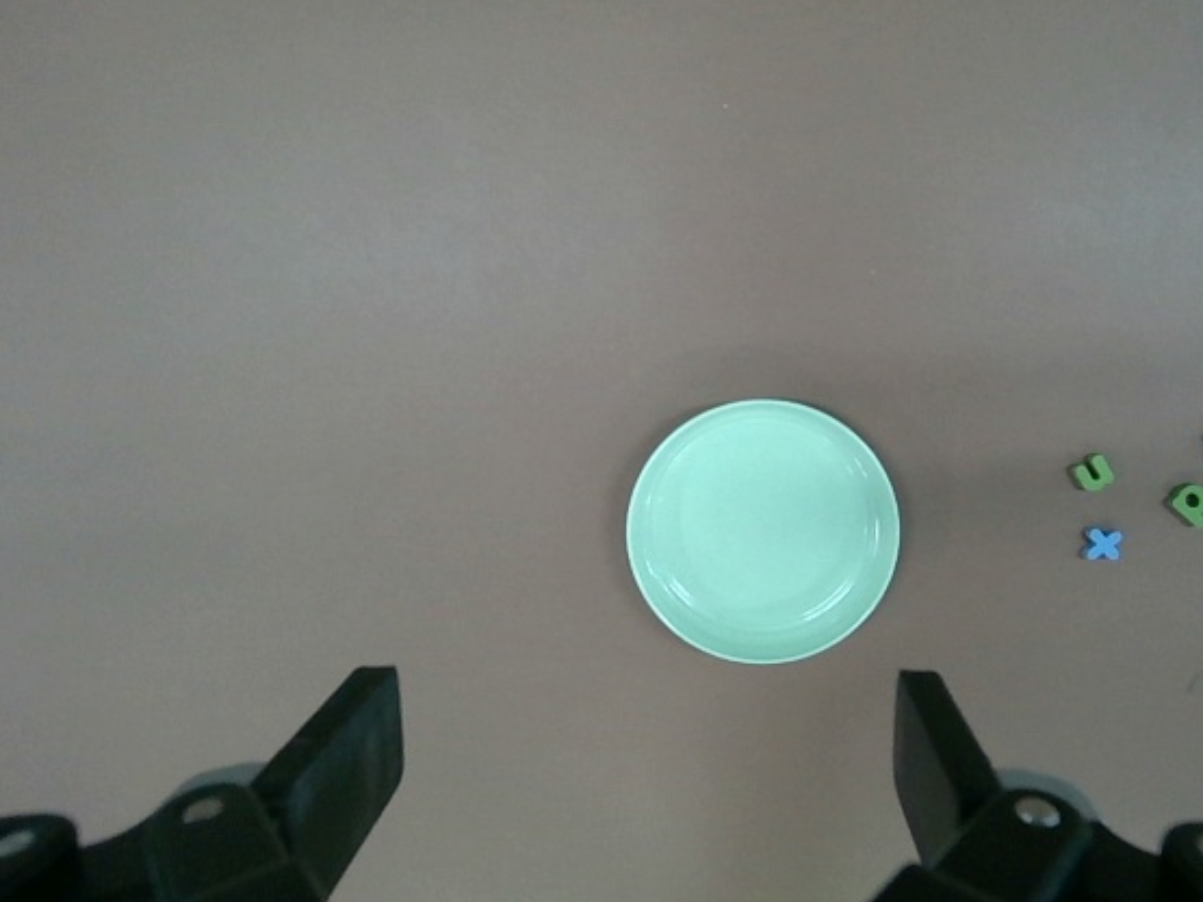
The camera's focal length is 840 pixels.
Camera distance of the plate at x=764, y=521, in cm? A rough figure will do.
Somewhere near 64 cm.
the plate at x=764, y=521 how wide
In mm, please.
Probably around 199 mm.
